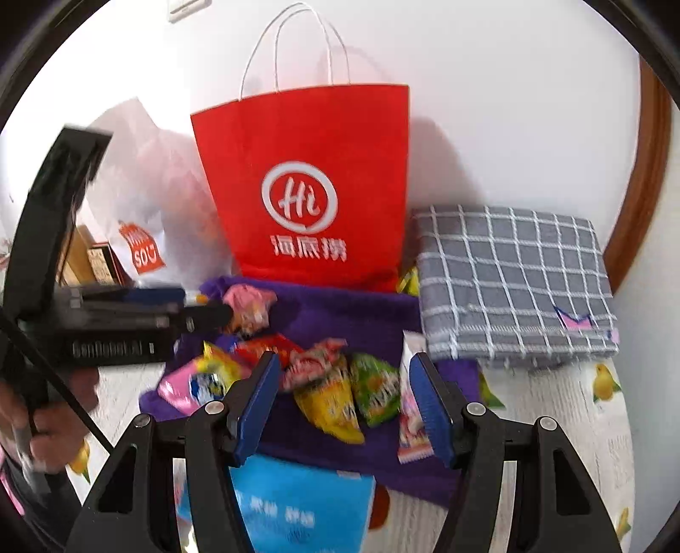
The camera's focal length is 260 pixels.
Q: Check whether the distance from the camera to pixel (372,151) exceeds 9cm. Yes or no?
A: yes
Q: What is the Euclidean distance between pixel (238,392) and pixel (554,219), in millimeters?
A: 466mm
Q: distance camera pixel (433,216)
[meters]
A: 0.356m
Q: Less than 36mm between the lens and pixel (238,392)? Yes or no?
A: no
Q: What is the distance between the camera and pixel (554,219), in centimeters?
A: 31.2cm
